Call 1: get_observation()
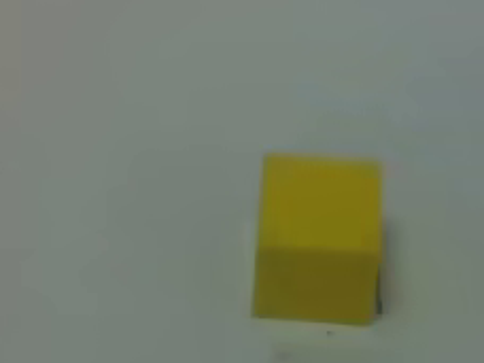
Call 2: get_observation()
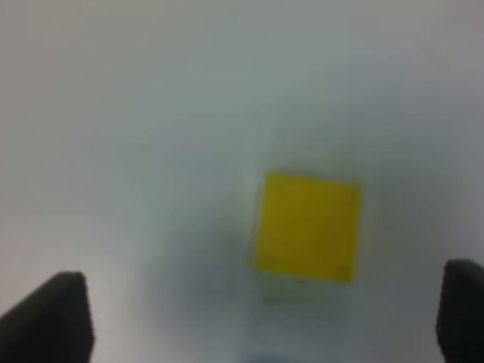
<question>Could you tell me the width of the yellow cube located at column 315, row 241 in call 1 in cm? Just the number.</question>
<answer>4.0</answer>
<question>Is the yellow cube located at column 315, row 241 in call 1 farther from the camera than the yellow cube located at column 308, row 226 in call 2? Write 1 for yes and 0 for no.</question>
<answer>1</answer>
